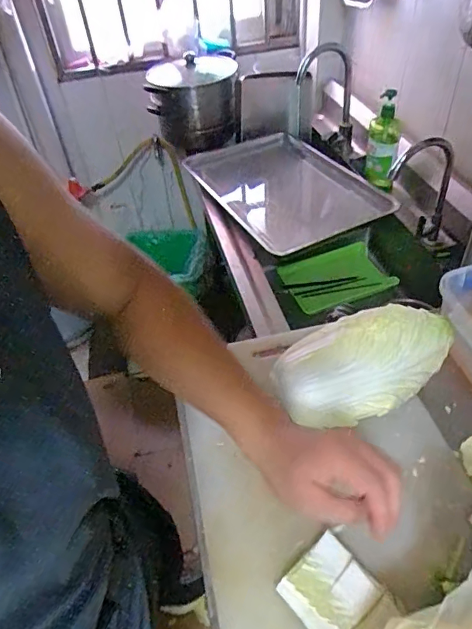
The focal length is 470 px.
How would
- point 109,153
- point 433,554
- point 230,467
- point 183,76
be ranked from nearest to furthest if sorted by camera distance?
point 433,554
point 230,467
point 183,76
point 109,153

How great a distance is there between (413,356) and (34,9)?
6.174ft

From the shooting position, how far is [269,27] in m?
2.100

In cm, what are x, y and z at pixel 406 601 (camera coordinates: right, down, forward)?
(18.3, 30.8, 50.0)

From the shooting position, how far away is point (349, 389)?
24.11 inches

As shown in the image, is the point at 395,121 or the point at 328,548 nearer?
the point at 328,548

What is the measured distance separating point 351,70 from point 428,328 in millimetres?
1210

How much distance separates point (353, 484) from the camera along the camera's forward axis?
0.380 meters

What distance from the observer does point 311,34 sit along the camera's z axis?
1922 millimetres

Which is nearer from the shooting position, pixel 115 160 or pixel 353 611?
pixel 353 611

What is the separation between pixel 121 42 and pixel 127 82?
0.447ft

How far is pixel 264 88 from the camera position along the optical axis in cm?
171.7

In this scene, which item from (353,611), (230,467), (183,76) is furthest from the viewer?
(183,76)

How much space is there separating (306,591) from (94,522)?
0.269m

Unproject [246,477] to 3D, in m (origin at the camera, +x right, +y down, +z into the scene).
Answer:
(0.015, 0.221, 0.630)

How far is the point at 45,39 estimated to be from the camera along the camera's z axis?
1.794 meters

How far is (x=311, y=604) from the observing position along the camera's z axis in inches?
19.25

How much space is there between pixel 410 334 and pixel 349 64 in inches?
47.54

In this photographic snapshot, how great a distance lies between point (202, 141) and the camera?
1.693 meters

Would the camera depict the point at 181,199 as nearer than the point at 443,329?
No

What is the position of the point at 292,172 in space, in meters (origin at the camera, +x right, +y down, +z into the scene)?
(0.189, -0.477, 1.561)

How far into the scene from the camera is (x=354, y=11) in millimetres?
1548

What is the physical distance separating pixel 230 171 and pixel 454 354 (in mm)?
1181
